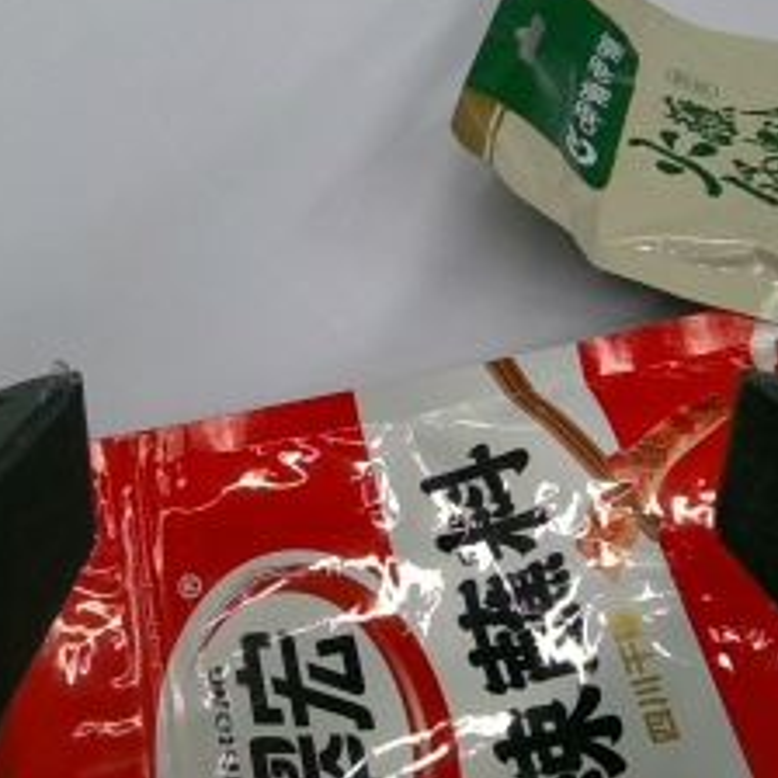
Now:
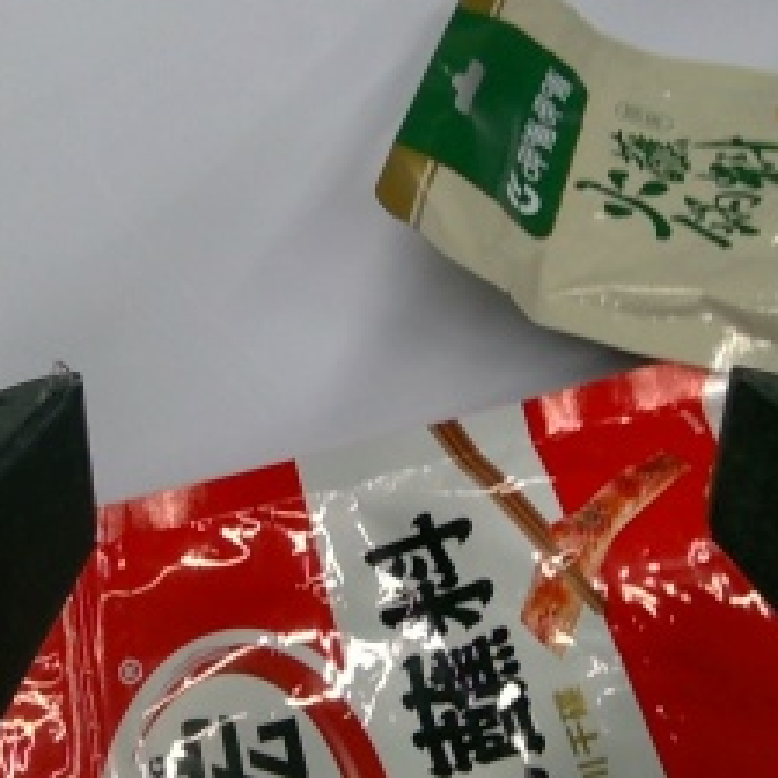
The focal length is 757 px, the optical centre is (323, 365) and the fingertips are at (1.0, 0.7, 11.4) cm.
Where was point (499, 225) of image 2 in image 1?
[561, 172]
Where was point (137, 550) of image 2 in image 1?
[196, 470]
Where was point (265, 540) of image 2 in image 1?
[323, 466]
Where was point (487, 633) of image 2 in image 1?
[542, 559]
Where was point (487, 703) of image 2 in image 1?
[542, 624]
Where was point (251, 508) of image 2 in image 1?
[309, 435]
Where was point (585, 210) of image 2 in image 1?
[638, 165]
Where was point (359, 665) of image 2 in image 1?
[414, 583]
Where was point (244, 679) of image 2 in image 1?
[303, 597]
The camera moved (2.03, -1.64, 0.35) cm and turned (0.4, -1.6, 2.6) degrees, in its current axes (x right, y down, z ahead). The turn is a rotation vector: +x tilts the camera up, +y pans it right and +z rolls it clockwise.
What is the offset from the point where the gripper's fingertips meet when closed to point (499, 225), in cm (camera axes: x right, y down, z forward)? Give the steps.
Same point in image 1: (561, 172)
Lens distortion: small
Corrected for the turn = (561, 172) rotated by (-0.4, 1.6, -2.6) degrees = (575, 165)
Disparity in x = 575 − 499 = 76 px
Pixels from centre = 575 − 323 = 252 px
Depth = (focal length × move right − pixels from centre × move ahead) ÷ disparity = (757 × 2.03 − 252 × 0.35) ÷ 76 = (1536.71 − 88.2) ÷ 76 = 1448.51 ÷ 76 = 19.1 cm
Right of the camera = (x − centre x) × depth ÷ focal length = (499 − 323) × 19.1 ÷ 757 = 4.4 cm
Down from the camera = (y − centre y) × depth ÷ focal length = (225 − 365) × 19.1 ÷ 757 = -3.5 cm
Offset = (right, down, depth) − fingertips = (4.4, -3.5, 19.1) − (1.0, 0.7, 11.4) = (3.4, -4.2, 7.7) cm
Would closing now pinch that exact spot? no
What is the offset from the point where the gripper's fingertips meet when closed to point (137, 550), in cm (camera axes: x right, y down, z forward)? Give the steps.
Same point in image 1: (196, 470)
Lens distortion: small
Corrected for the turn = (196, 470) rotated by (-0.4, 1.6, -2.6) degrees = (223, 480)
Disparity in x = 223 − 137 = 86 px
Pixels from centre = 223 − 323 = -100 px
Depth = (focal length × move right − pixels from centre × move ahead) ÷ disparity = (757 × 2.03 − (-100) × 0.35) ÷ 86 = (1536.71 − (-35)) ÷ 86 = 1571.71 ÷ 86 = 18.3 cm
Right of the camera = (x − centre x) × depth ÷ focal length = (137 − 323) × 18.3 ÷ 757 = -4.5 cm
Down from the camera = (y − centre y) × depth ÷ focal length = (550 − 365) × 18.3 ÷ 757 = 4.5 cm
Offset = (right, down, depth) − fingertips = (-4.5, 4.5, 18.3) − (1.0, 0.7, 11.4) = (-5.5, 3.8, 6.9) cm
Would closing now pinch that exact spot? no
